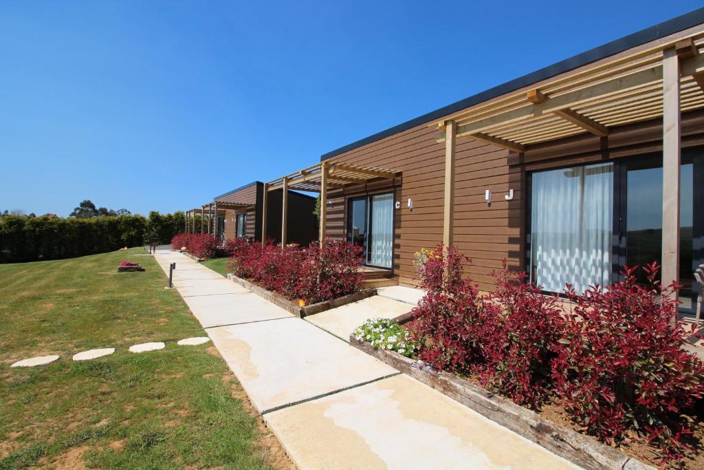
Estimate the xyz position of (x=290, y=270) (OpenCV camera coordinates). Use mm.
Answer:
(-1325, 770, 7250)

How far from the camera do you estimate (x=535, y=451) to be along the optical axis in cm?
224

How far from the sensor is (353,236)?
10047mm

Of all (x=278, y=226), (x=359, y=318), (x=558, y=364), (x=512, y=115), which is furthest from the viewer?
(x=278, y=226)

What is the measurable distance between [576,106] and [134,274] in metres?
12.5

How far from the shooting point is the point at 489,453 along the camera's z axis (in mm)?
2207

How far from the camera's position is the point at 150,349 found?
4.08 metres

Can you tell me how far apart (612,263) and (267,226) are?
1575 cm

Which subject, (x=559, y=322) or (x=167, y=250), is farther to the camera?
(x=167, y=250)

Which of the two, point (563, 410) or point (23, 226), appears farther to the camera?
point (23, 226)

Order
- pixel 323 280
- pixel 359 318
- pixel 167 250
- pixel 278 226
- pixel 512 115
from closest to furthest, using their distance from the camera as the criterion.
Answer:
pixel 512 115
pixel 359 318
pixel 323 280
pixel 278 226
pixel 167 250

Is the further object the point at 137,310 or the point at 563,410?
the point at 137,310

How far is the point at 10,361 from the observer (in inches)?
143

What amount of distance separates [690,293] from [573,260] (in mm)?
1315

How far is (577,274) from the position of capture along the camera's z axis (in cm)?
504

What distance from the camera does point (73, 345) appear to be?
416cm

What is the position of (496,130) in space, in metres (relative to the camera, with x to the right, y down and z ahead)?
(2.05, -1.48, 4.77)

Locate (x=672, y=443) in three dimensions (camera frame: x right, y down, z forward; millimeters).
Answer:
(1991, 1296, 2096)

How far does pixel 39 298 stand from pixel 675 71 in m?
10.4

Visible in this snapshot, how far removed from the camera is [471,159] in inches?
252

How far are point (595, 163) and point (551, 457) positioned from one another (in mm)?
4259

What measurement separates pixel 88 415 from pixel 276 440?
5.01ft

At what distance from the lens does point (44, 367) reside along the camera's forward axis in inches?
137
